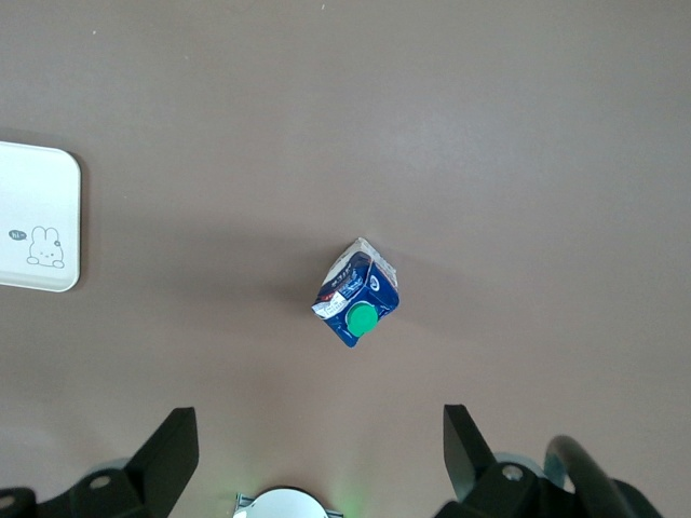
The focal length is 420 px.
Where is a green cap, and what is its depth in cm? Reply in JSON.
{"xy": [361, 317], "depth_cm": 43.5}
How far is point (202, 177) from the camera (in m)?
0.62
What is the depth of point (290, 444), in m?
0.69
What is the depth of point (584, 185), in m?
0.59
